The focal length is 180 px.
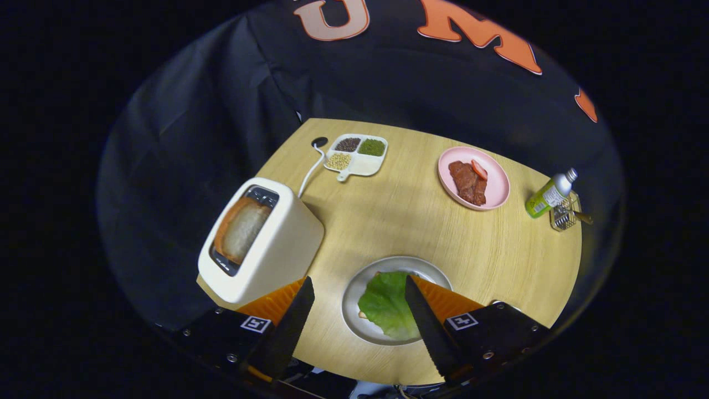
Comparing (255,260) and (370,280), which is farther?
(370,280)

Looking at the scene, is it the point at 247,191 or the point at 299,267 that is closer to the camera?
the point at 247,191

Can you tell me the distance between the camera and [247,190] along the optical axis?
0.255 meters

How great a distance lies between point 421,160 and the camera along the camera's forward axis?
0.464 meters

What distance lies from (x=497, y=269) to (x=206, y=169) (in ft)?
3.553

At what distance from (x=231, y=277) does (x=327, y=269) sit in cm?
19.5

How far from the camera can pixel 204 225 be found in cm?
62.7

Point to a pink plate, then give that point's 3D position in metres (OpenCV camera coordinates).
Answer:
(496, 183), at (0.368, -0.073, 0.386)

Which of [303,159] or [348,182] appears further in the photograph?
[303,159]

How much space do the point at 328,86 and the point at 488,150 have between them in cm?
71.8

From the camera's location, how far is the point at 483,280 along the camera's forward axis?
0.274m

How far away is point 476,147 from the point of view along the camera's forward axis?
1.571 feet

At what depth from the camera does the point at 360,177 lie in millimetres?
452

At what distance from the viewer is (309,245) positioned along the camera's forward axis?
300 mm

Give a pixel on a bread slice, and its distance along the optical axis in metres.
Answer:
(242, 230), 0.201 metres

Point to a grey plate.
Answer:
(354, 288)

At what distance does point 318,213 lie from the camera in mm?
405

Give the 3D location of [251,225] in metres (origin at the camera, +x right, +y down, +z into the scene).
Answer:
(-0.141, 0.028, 0.206)

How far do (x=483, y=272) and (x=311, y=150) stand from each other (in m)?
0.598

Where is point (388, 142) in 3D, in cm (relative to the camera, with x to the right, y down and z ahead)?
(8.7, -22.8, 52.1)

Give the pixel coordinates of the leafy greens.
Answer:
(385,303)
